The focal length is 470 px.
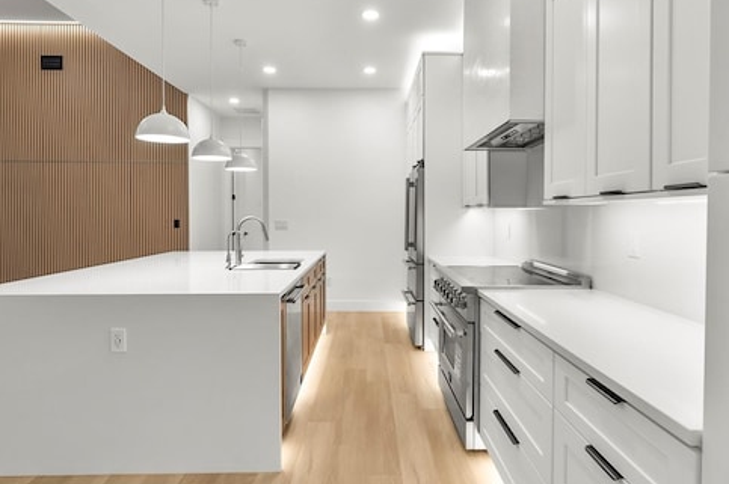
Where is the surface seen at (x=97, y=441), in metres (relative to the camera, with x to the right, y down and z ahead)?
(-1.30, 0.96, 2.38)

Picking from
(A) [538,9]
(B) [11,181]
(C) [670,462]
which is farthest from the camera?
(B) [11,181]

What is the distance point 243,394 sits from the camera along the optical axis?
2379 millimetres

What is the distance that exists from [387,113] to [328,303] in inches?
103

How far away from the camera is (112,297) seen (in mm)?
2357

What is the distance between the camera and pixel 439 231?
4.49 meters

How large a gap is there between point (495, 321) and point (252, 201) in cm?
682

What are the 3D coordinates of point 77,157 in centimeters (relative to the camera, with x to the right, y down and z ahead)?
(-358, -107, 601)

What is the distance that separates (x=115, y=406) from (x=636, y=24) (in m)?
2.72

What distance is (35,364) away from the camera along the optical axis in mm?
2349

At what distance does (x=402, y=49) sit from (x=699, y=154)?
3.86 metres

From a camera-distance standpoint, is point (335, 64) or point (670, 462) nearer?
point (670, 462)

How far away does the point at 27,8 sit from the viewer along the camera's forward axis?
5.11 meters

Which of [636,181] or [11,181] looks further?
[11,181]

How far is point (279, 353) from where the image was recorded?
2426 millimetres

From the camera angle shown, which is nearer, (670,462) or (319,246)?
(670,462)

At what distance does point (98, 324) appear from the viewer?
2.36 metres

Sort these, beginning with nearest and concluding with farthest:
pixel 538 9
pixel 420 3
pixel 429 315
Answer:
pixel 538 9 → pixel 420 3 → pixel 429 315

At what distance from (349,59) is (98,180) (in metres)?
3.56

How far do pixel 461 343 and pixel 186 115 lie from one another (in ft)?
17.7

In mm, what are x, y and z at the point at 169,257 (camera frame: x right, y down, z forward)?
(-1696, 126, 4201)

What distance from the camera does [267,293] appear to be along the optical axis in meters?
2.39

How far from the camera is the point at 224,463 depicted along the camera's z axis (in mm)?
2388
